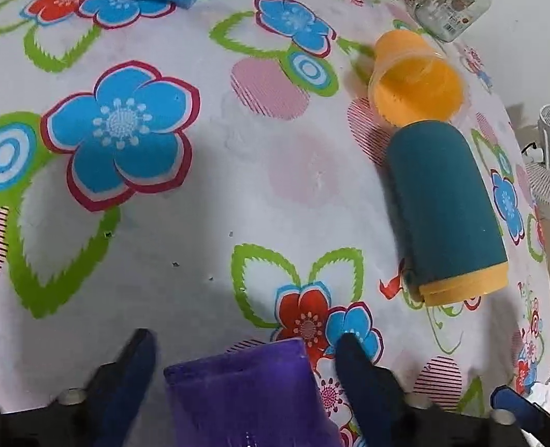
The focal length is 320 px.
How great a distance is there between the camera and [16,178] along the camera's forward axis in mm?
118

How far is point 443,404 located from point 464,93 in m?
0.217

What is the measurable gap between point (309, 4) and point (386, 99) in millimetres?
127

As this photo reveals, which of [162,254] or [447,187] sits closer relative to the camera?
[162,254]

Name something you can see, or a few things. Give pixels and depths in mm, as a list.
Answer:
- flowered tablecloth [241,179]: 165 mm
- orange cup [417,81]: 232 mm

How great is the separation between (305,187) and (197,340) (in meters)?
0.100

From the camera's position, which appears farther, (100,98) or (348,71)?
(348,71)

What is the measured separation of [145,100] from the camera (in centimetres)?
15.8

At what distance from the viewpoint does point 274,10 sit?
232 mm

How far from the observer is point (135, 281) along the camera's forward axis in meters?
0.129

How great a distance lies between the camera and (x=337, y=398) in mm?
147

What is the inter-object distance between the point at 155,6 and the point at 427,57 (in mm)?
196

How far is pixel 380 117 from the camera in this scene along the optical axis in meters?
0.230

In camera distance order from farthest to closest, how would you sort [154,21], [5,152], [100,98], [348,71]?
[348,71]
[154,21]
[100,98]
[5,152]

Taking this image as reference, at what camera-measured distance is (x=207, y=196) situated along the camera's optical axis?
0.507 ft

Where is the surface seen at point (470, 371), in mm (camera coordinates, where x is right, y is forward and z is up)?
(155, 193, -108)

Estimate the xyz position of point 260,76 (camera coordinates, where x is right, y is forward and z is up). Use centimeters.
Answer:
(-0.8, 19.5, 9.7)

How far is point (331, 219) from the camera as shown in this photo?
17.9cm
